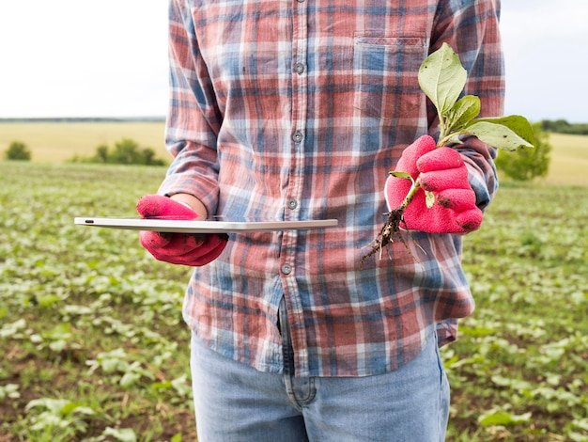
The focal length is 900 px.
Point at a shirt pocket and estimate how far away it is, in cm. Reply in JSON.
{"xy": [388, 75], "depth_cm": 100.0}
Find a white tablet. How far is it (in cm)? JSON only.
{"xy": [201, 224], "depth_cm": 87.6}
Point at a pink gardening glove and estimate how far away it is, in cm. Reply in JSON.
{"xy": [437, 181], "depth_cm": 88.4}
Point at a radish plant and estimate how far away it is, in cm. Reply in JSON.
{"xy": [453, 128], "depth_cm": 94.7}
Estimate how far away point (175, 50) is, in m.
1.156
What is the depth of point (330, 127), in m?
1.015
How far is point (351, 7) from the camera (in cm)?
100.5
